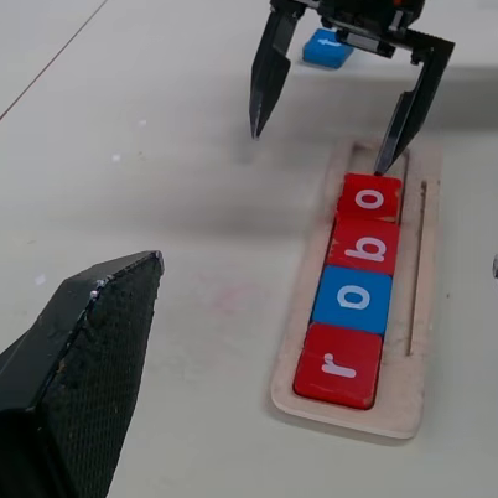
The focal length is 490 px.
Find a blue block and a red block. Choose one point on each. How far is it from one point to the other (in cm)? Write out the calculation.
Blue block: at (352, 299), depth ≈ 21.5 cm
Red block: at (338, 363), depth ≈ 19.6 cm
Gap in the image plane ≈ 2.5 cm
Depth gap = 21.5 − 19.6 = 1.9 cm
Distance = √(gap in the image plane² + depth gap²) = √(2.5² + 1.9²) = 3.1 cm
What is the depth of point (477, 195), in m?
0.261
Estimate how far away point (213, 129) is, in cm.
30.0
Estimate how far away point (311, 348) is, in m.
0.200
